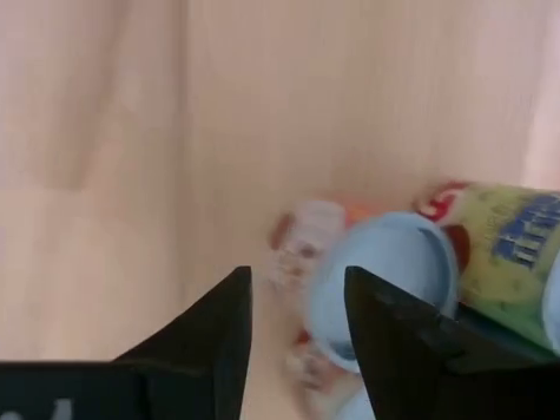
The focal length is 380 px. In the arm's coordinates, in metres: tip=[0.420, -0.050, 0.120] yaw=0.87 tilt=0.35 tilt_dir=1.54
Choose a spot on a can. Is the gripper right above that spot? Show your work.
Can: at (551, 245)
Where the gripper would land: (243, 229)
Gap right in the picture ≈ 0.090 m
Gap up in the picture ≈ 0.004 m
Picture right, in the arm's axes = (cos(yaw), sin(yaw)) = (cos(0.87), sin(0.87)) = (0.645, 0.764)
Picture up, in the arm's axes = (-sin(yaw), cos(yaw)) = (-0.764, 0.645)
Move = gap right × picture right + gap up × picture up = 0.090 × (0.645, 0.764) + 0.004 × (-0.764, 0.645) = (0.055, 0.071) m
New position = tip + move = (0.420, -0.050) + (0.055, 0.071) = (0.475, 0.021) m
Length of the move = √(0.055² + 0.071²) = 0.090 m
Lined up (within 0.02 m)? 0.090 ≥ 0.02, so no
